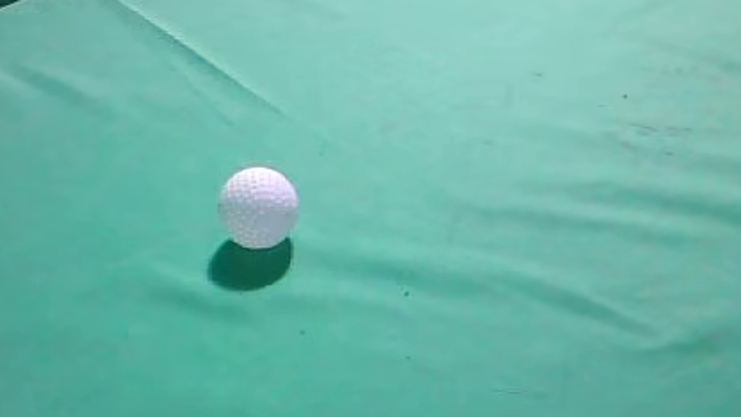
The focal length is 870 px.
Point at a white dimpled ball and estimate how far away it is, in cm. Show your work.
Position in the image: (260, 196)
Edges: (259, 168), (259, 248)
Apparent size = 248 - 168 = 80 px
True size ≈ 3.8 cm
Depth = focal length × true size / apparent size = 870 × 3.8 / 80 = 41.3 cm
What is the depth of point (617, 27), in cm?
55.6
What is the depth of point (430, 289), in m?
0.40
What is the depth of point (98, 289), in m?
0.43
